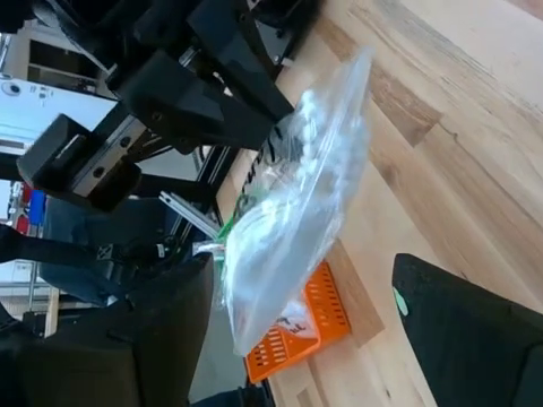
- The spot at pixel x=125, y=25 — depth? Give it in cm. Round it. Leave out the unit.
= 17
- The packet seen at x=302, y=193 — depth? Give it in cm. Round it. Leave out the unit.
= 10
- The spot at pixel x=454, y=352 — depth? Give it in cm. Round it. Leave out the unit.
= 8
